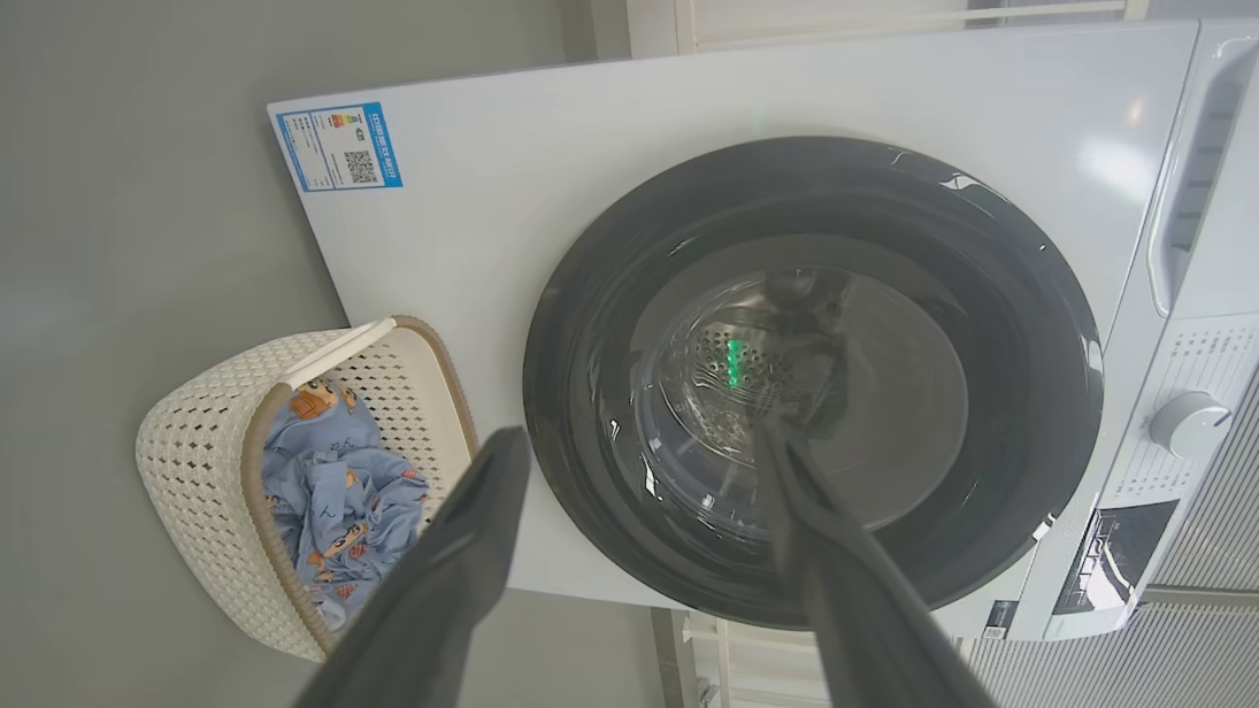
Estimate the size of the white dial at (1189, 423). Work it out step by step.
Real size ≈ 5.2 cm
Opposite edges: (1169, 451), (1211, 396)
Size in the image = sqrt((1211 - 1169)^2 + (451 - 396)^2) = 69 px
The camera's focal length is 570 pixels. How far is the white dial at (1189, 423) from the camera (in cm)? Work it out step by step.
Depth = focal length * real size / size in the image = 570 * 5.2 / 69 = 43.0 cm
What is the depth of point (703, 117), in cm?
40.6
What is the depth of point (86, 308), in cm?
36.0
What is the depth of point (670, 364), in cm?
53.8
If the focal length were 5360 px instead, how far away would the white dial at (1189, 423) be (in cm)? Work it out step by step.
Depth = focal length * real size / size in the image = 5360 * 5.2 / 69 = 403.9 cm
